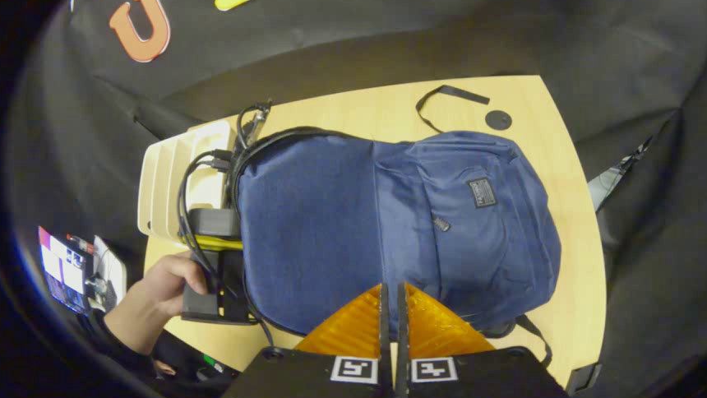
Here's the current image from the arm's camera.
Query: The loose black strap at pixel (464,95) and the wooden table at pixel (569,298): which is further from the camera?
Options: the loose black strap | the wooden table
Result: the loose black strap
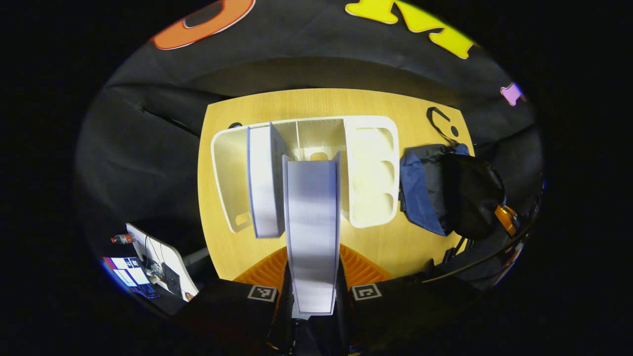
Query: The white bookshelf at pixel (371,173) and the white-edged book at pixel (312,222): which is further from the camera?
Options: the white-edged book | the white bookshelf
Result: the white bookshelf
